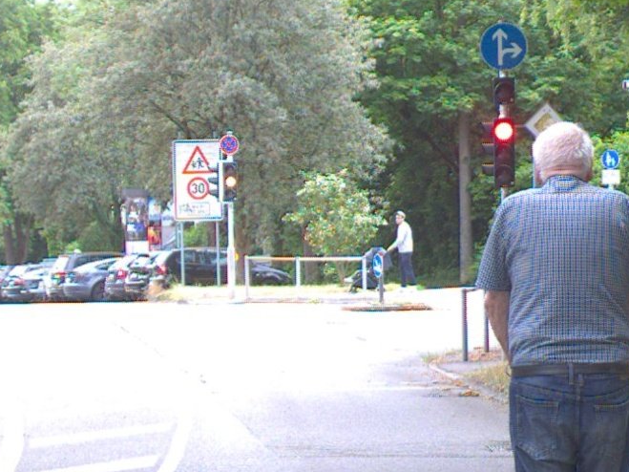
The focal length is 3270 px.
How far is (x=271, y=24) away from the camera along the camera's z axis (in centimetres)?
7936

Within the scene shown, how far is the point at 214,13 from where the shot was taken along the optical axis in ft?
263

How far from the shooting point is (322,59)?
80.1 metres

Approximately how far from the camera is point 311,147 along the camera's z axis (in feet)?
261
